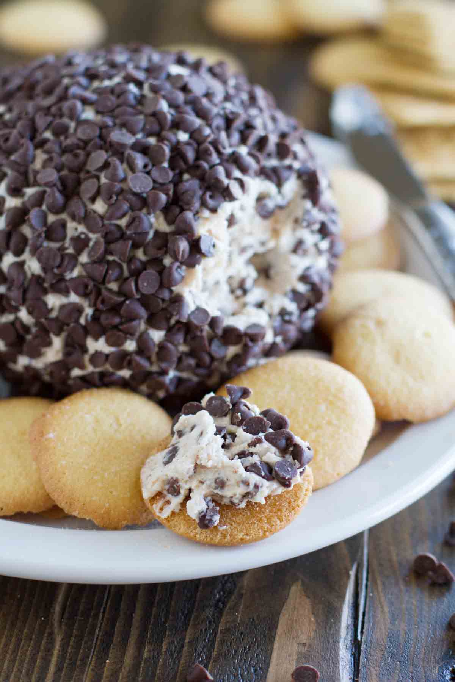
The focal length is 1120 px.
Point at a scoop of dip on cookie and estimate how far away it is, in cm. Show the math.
Location: (224, 457)
Opposite edges: (142, 487), (292, 433)
Size in the image = sqrt((292 - 142)^2 + (487 - 433)^2) = 159 px
True size: about 3.7 cm
Distance = focal length * true size / size in the image = 1120 * 3.7 / 159 = 26.1 cm
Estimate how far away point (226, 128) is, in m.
0.30
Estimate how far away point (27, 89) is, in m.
0.32
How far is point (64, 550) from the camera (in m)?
0.26
